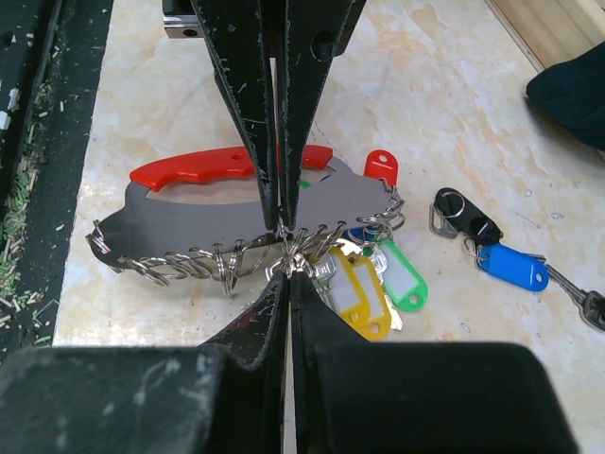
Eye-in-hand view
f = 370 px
Need the farther of the blue key at (514, 267) and the grey metal plate at (208, 215) from the camera.
The blue key

Quick one: depth of the red grip at (213, 165)? No need to be exact.
21cm

Pick the farther one: the green tag at (403, 283) or pixel (299, 34).
The green tag at (403, 283)

Say the depth of the black fob at (466, 215). No need to be exact.
24cm

What distance is the red tag at (379, 166) from the camera at? No need to be exact.
24cm

What distance separates pixel (223, 164) from the camera? No need to be exact.
21cm

